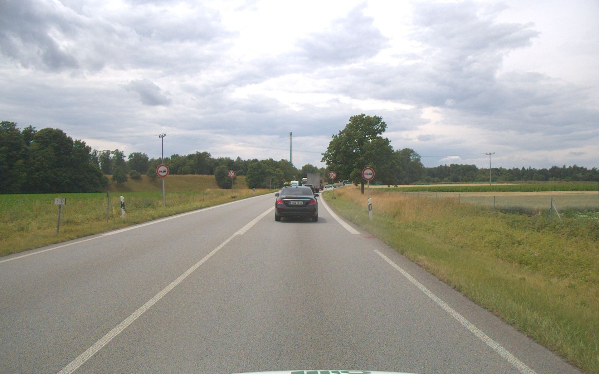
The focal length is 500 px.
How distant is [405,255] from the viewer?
10.9 m

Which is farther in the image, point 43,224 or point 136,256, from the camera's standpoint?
point 43,224

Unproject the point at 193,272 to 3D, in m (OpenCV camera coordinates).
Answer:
(-1.93, 1.47, 8.77)

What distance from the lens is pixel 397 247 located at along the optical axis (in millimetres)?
11982

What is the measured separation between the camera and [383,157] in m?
75.0

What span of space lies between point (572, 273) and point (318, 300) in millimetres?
5656

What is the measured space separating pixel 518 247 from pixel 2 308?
40.7 ft

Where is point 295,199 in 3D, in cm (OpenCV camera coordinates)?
(-35, 58, 1987)

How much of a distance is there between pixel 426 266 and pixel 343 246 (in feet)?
11.3

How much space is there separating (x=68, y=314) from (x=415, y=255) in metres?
6.71

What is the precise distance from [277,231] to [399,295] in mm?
9627

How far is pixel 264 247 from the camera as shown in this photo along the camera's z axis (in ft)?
39.7

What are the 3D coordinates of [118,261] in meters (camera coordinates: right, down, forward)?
(-3.65, 1.46, 9.89)

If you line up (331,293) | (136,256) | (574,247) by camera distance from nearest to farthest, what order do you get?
(331,293)
(136,256)
(574,247)

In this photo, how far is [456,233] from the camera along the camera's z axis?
18227 millimetres

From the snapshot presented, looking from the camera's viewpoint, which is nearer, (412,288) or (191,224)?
(412,288)

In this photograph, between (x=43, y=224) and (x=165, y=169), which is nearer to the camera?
(x=43, y=224)

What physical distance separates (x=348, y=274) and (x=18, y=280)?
5.24m

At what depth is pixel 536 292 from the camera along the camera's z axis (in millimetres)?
7160

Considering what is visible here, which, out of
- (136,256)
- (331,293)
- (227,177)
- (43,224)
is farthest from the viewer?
(227,177)

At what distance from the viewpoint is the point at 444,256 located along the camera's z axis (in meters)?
10.2

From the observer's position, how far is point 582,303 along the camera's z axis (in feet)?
21.7

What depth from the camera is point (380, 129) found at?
77032 mm
